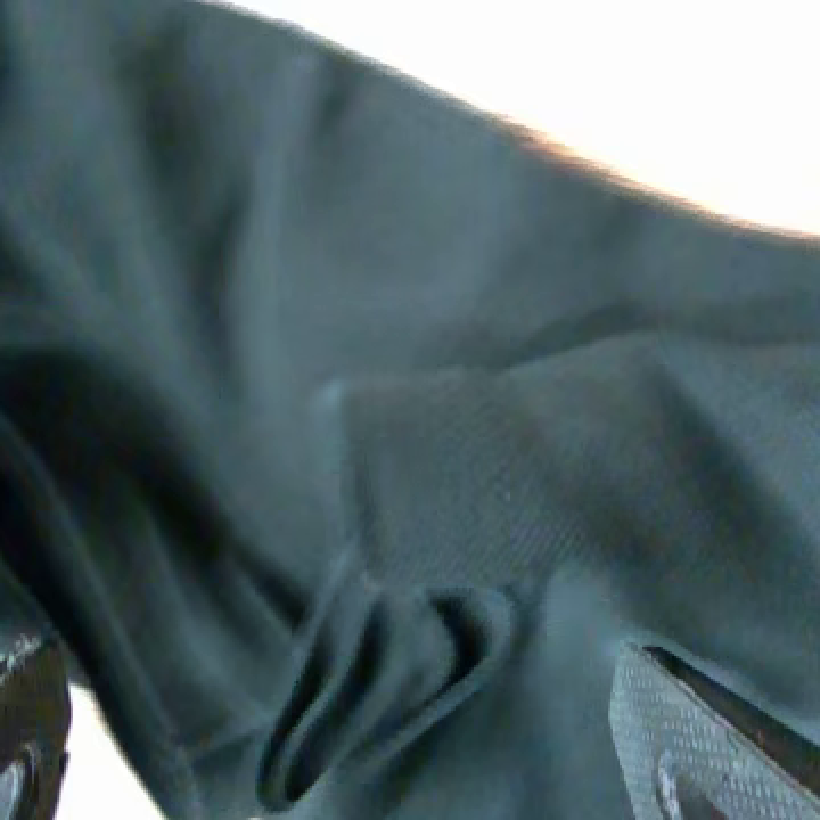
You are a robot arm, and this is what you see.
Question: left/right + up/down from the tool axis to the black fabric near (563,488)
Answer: 35 mm to the right / 6 mm up

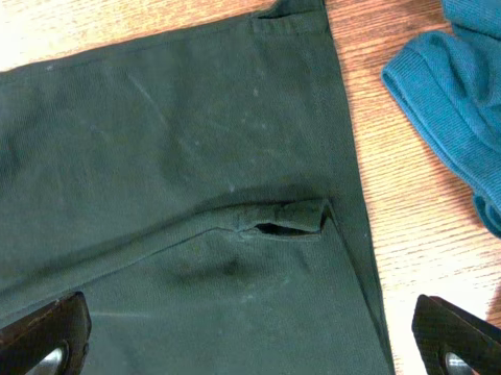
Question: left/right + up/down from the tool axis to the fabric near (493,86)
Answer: 123 mm to the right / 45 mm up

